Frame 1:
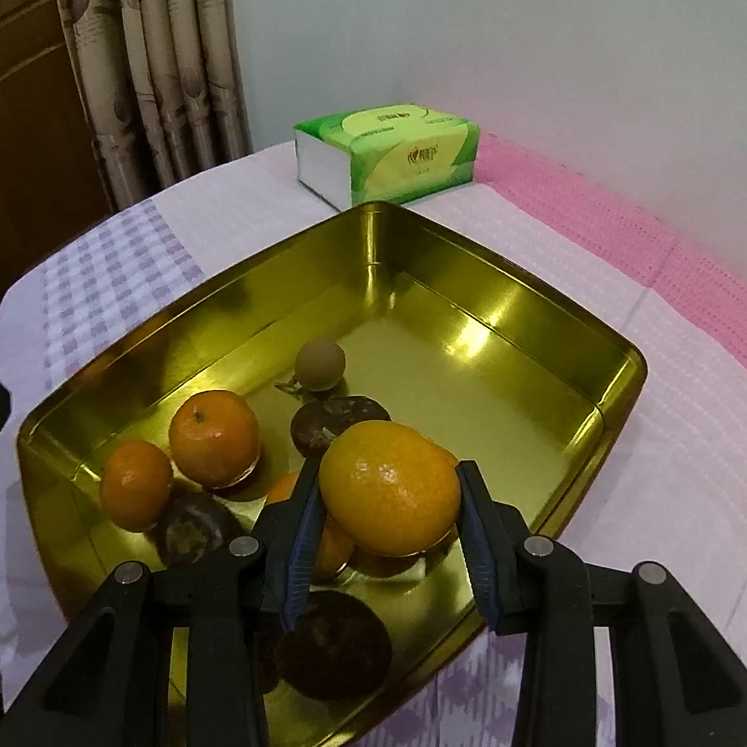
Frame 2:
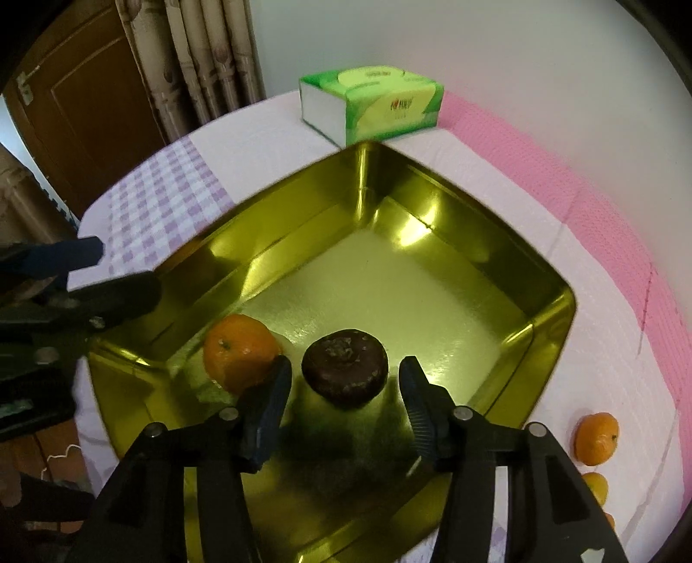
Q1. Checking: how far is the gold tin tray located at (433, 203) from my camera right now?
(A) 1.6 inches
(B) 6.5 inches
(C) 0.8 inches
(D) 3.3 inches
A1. B

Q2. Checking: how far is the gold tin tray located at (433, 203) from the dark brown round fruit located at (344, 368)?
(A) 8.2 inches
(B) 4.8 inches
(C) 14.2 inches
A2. B

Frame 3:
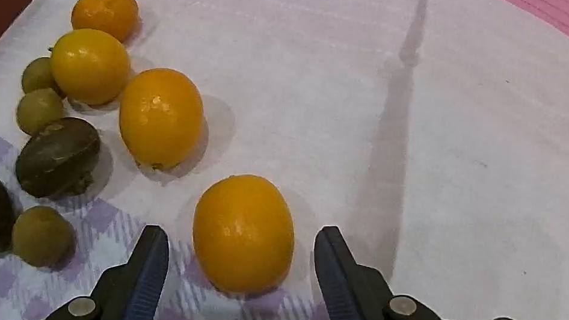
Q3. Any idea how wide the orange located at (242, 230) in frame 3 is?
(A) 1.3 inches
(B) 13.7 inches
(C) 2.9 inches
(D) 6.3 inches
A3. A

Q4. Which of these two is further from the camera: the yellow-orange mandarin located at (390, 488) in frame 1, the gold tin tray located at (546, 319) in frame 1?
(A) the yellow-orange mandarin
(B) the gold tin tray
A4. B

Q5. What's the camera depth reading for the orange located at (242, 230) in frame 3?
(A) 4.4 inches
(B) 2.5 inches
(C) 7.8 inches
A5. A

